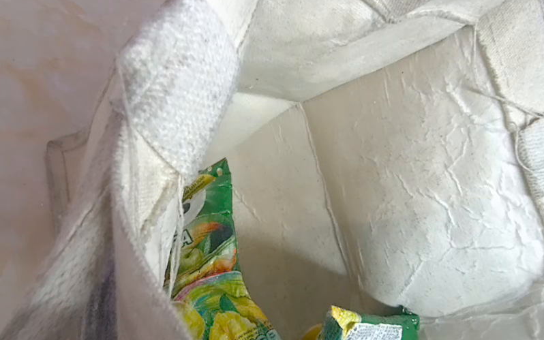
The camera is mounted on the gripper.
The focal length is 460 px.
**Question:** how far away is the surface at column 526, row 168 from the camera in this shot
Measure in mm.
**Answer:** 252 millimeters.

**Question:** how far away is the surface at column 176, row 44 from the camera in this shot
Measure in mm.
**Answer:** 114 millimeters.

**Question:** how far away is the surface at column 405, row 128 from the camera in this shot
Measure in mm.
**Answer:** 290 millimeters.

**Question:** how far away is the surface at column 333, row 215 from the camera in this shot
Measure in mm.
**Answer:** 339 millimeters.

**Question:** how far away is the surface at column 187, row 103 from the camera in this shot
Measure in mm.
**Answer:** 119 millimeters.

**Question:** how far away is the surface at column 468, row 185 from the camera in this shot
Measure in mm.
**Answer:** 272 millimeters.

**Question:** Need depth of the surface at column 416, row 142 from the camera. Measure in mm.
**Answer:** 284 millimeters.

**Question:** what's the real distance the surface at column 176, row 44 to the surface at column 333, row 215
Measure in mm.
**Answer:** 242 millimeters.

